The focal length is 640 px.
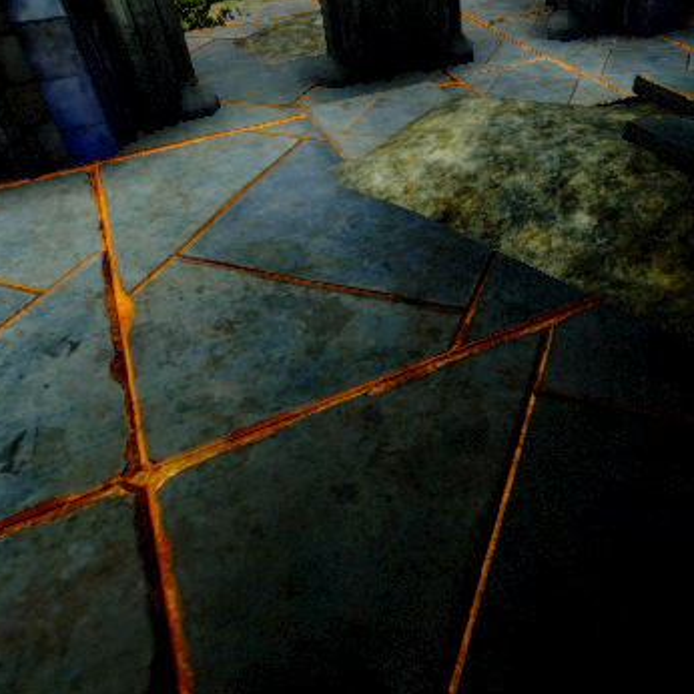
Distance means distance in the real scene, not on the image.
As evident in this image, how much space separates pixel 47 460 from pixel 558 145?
109 inches

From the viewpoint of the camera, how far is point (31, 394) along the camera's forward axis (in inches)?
112

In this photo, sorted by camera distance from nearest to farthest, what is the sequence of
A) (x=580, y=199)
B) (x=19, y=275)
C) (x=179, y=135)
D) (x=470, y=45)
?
(x=580, y=199) < (x=19, y=275) < (x=179, y=135) < (x=470, y=45)

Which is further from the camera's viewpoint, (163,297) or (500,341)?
(163,297)

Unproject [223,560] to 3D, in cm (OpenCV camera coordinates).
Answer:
(-36, 65, 214)

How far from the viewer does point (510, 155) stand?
3380mm

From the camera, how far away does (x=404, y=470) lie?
2.27 m

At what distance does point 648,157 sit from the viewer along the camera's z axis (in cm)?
300

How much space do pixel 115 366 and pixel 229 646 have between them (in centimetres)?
137

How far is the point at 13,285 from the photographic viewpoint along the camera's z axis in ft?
11.3

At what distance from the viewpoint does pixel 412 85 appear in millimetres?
4869

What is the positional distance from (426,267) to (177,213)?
1558 millimetres

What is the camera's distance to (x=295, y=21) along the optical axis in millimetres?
6347

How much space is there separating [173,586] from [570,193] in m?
2.43

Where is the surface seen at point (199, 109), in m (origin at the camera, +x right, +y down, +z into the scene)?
(-1.05, -1.76, 4.76)

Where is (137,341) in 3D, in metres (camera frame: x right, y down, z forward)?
(-0.89, -0.04, 2.99)

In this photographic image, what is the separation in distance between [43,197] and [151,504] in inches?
102

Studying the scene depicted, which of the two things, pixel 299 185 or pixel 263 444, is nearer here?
pixel 263 444

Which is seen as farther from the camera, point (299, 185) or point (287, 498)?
point (299, 185)

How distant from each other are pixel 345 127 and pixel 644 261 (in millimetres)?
2443

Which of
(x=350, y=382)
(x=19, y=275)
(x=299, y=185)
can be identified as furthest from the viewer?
(x=299, y=185)

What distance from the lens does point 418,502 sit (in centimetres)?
217

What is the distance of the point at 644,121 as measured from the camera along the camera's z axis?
3.13 meters
